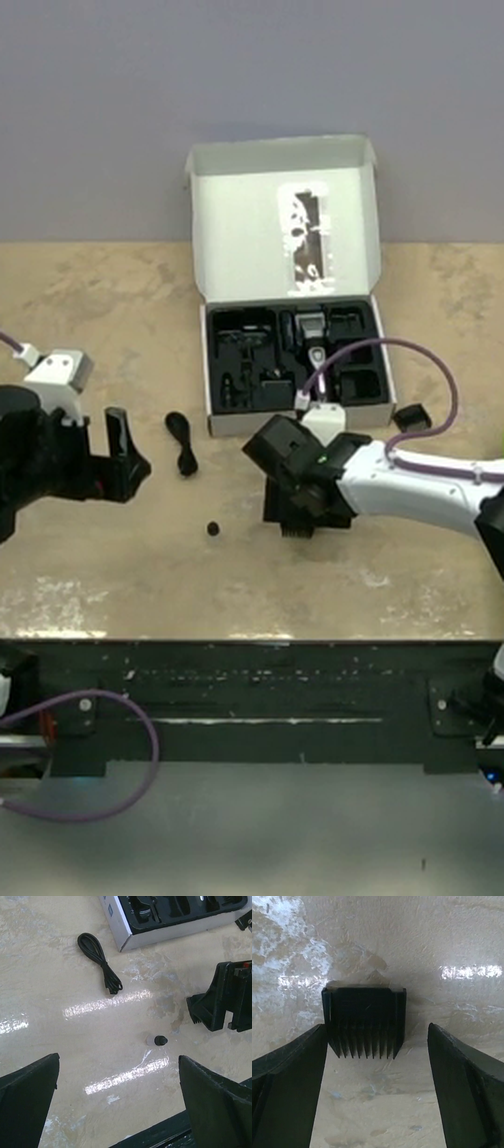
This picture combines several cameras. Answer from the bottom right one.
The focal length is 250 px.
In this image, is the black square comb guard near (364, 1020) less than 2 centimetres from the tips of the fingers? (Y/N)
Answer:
Y
